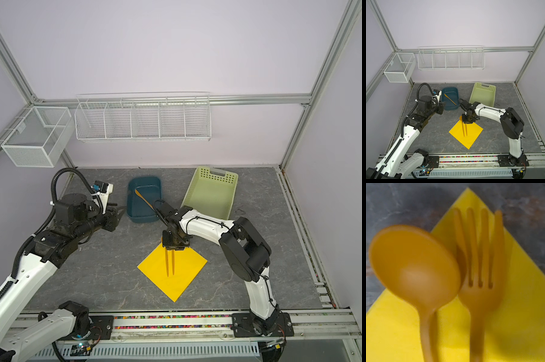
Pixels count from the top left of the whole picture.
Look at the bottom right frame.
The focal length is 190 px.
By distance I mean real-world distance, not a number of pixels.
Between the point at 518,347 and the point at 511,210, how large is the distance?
6.6 centimetres

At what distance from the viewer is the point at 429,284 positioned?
8.8cm

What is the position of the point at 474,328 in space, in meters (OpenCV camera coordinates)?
(0.011, 0.028, 0.098)

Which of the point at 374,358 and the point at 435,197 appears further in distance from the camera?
the point at 374,358

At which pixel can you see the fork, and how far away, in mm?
(477, 324), 97 mm

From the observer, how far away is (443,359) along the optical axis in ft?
0.38

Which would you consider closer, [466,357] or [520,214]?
[520,214]

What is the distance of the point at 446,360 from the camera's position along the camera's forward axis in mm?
115

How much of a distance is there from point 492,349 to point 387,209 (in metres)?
0.09

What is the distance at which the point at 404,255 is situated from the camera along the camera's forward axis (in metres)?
0.08

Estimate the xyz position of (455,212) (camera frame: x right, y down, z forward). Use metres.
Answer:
(0.000, -0.024, 0.083)

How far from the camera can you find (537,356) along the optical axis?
97 millimetres

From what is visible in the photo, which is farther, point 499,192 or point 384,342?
point 384,342

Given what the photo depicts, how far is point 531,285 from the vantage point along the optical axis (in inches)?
3.37

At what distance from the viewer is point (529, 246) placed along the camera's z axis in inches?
3.20

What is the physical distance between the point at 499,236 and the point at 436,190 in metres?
0.03

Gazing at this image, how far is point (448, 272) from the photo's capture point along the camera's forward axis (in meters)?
0.08

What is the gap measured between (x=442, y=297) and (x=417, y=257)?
0.02 metres
